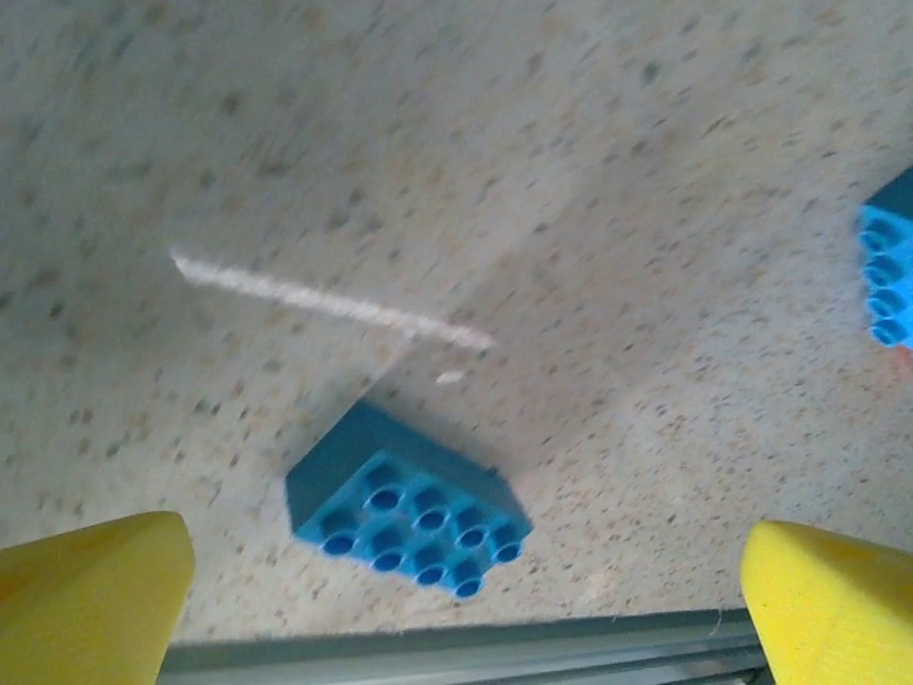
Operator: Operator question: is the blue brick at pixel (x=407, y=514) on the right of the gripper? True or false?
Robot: False
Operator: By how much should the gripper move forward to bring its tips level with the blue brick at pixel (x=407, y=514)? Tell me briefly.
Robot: 1.4 inches.
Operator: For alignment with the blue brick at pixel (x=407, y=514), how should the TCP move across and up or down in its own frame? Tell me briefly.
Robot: You'd move 0.6 inches left and 1.1 inches down.
